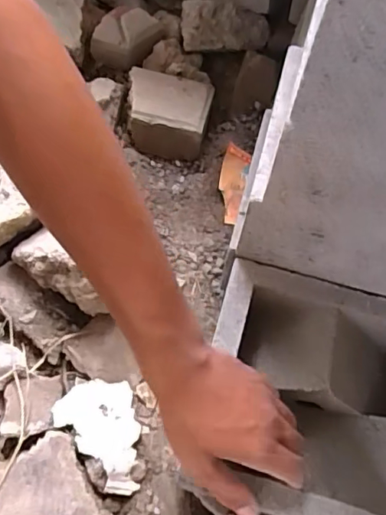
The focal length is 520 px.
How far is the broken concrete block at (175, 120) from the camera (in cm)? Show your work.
Endpoints: (127, 109), (206, 126)
Actual size ≈ 10.7 cm
Size in the image = √((206 - 127)² + (126 - 109)²) = 81 px
Distance from the camera = focal length · actual size / size in the image = 520 · 10.7 / 81 = 68.7 cm
